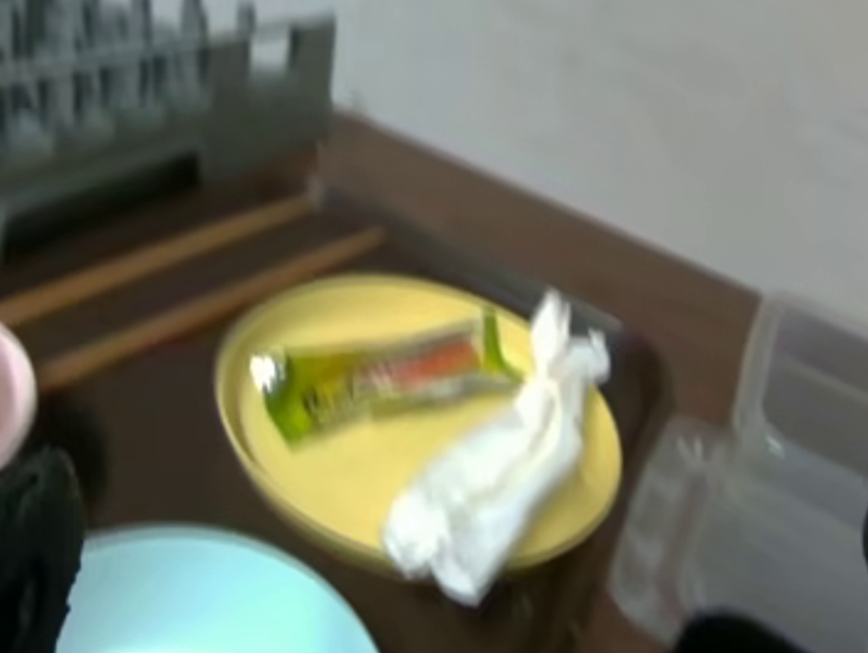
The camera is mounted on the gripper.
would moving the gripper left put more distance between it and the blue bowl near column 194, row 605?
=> No.
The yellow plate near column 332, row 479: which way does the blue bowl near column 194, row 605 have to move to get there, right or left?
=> Right.
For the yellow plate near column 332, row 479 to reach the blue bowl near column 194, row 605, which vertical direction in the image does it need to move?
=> Down.
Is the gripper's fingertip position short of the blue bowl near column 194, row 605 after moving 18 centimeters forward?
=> No.
